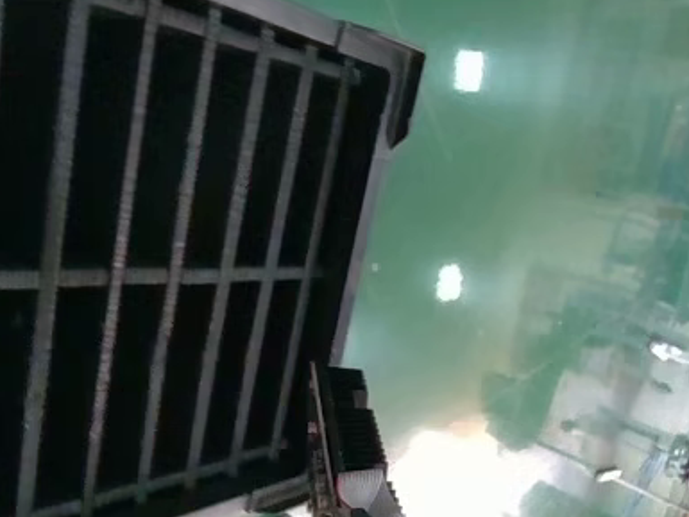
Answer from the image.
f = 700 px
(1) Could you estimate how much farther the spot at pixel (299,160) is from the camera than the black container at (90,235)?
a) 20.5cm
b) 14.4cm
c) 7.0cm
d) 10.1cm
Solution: d
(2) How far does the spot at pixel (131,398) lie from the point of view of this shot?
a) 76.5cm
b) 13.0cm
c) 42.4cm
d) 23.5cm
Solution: c
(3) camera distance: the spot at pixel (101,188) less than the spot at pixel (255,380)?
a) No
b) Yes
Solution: b
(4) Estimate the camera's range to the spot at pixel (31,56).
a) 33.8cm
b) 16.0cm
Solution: a
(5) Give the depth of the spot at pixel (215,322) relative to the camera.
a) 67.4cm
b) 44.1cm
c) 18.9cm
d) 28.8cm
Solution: b
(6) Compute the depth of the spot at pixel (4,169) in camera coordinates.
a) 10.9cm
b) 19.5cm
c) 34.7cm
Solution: c
